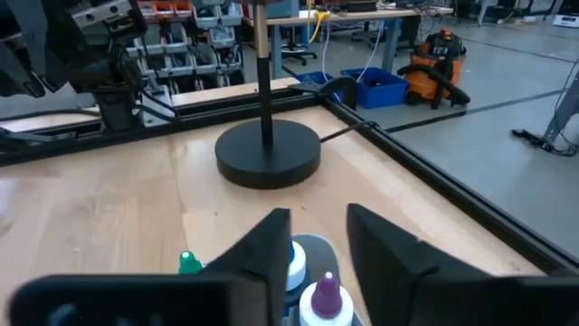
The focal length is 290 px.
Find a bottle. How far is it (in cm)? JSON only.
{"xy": [327, 304], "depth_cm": 13.4}
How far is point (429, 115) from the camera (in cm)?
244.1
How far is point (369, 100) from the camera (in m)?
2.491
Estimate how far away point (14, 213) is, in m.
0.341
